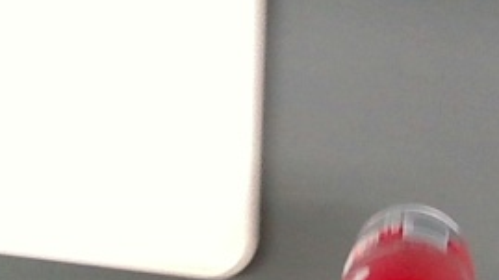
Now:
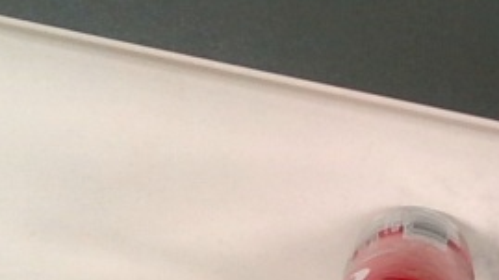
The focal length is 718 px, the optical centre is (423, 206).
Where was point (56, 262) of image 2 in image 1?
out of view
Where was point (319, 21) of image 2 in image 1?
out of view
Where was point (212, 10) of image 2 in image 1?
out of view
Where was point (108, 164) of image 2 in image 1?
out of view
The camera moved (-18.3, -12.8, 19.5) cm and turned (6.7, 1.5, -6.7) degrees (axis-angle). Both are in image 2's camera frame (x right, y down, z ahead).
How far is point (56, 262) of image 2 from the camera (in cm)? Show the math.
Same point in image 1: out of view, so can't triangulate
Depth ~ 32.7 cm
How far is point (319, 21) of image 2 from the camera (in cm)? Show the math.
Same point in image 1: out of view, so can't triangulate
Depth ~ 30.7 cm
